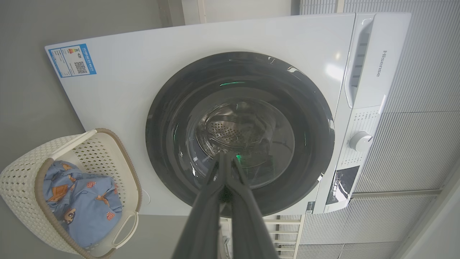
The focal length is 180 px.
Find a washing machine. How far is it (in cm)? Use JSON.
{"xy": [264, 89], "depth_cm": 38.8}
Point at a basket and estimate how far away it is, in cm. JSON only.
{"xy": [93, 150], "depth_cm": 47.3}
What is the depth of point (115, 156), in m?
0.490
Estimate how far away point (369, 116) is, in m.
0.419
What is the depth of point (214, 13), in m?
1.022
